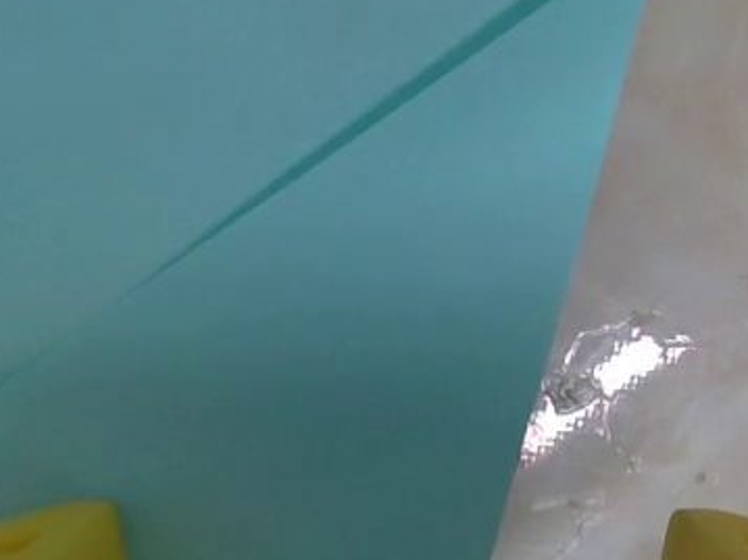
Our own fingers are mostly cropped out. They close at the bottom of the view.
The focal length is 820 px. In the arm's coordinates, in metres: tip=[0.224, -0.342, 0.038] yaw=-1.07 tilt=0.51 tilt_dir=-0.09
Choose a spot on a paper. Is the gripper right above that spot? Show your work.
Paper: pixel (178, 88)
Where the gripper would land: (375, 519)
Error right in the image ≈ -0.023 m
Error up in the image ≈ 0.054 m
Image right, in the arm's axes = (cos(yaw), sin(yaw)) = (cos(-1.07), sin(-1.07)) = (0.480, -0.877)
Image up, in the arm's axes = (-sin(yaw), cos(yaw)) = (0.877, 0.480)
Move = error right · image right + error up · image up = -0.023 · (0.480, -0.877) + 0.054 · (0.877, 0.480) = (0.036, 0.046) m
New position = tip + move = (0.224, -0.342) + (0.036, 0.046) = (0.260, -0.296) m
Distance to move = √(0.036² + 0.046²) = 0.058 m
Lined up (within 0.02 m)? 0.058 ≥ 0.02, so no
